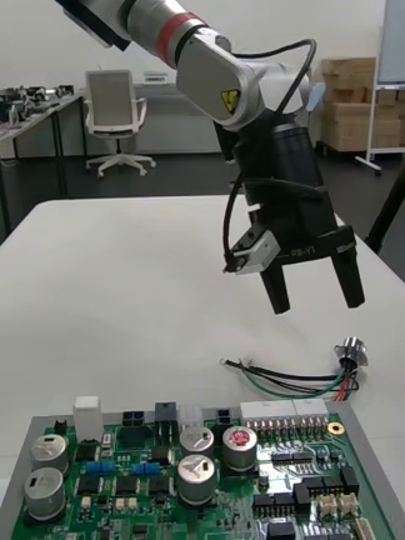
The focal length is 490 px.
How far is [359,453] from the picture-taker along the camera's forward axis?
0.272 metres

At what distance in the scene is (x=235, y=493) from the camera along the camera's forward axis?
0.821ft

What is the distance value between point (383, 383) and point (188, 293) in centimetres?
32.0

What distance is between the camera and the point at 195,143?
4.916 metres

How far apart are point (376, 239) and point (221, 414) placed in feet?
3.765

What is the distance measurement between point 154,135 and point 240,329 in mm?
4476

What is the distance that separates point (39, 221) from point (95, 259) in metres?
0.284

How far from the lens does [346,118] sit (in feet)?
15.149

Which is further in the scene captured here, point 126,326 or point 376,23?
point 376,23

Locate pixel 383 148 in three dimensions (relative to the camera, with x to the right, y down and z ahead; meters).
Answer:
(1.743, -1.179, 4.665)

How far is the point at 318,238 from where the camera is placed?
49.1cm

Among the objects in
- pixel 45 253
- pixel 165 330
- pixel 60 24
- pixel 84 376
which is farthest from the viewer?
pixel 60 24

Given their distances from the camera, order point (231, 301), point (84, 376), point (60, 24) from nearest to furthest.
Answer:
point (84, 376) → point (231, 301) → point (60, 24)

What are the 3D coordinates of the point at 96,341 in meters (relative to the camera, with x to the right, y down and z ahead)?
(-0.137, 0.092, 0.644)

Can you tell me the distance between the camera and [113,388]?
55.4 centimetres

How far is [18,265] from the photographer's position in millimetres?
879

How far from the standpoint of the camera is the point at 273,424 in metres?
0.284

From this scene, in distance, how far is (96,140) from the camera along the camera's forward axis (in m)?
4.805

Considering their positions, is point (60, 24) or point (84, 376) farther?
point (60, 24)

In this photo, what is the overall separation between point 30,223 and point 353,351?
31.65 inches

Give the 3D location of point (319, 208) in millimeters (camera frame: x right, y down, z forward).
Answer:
(117, -62, 490)

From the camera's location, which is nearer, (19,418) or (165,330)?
(19,418)

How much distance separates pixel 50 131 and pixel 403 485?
4890mm
